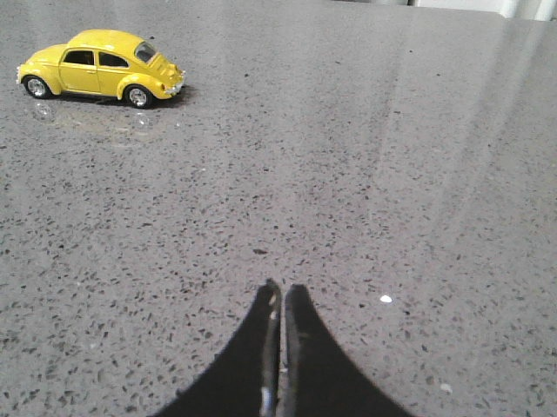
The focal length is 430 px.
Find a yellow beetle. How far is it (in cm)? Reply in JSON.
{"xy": [100, 69], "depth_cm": 28.4}
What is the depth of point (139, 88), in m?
0.287
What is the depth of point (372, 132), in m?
0.291
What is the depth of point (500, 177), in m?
0.255
